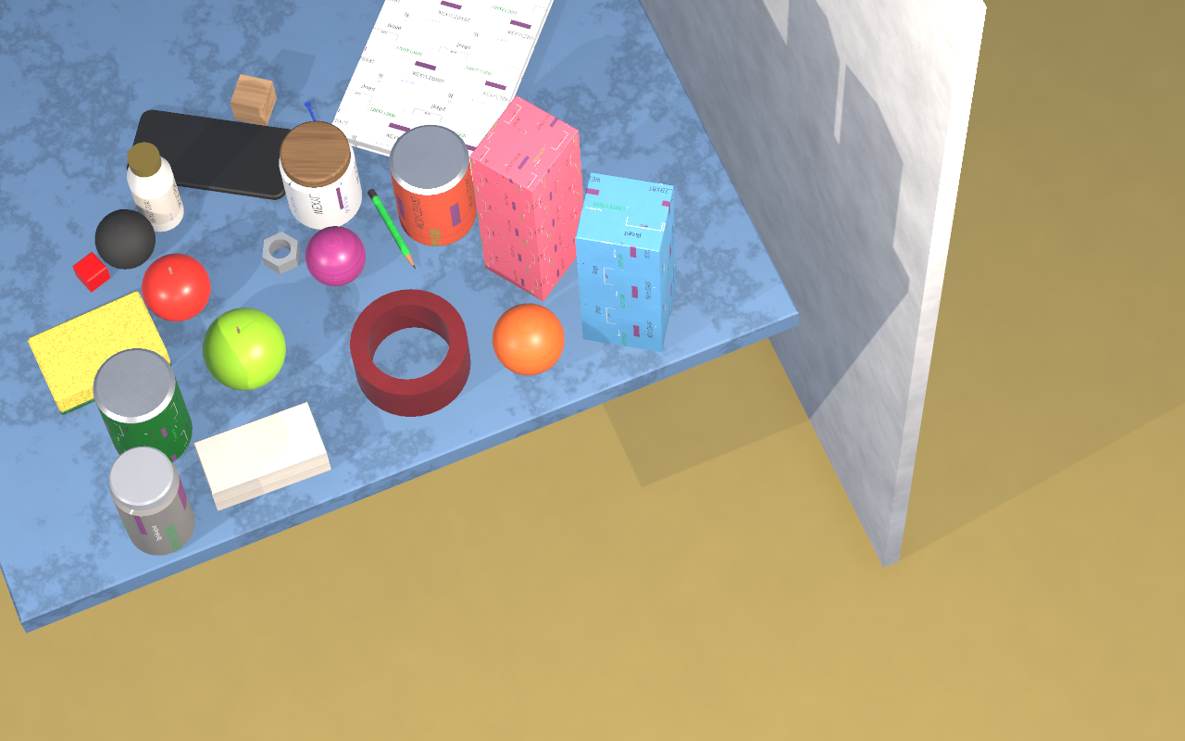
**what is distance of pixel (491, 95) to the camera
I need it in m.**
2.97 m

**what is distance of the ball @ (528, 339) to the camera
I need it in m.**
2.80 m

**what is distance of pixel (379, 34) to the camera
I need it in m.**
3.00 m

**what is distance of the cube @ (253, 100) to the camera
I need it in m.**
2.95 m

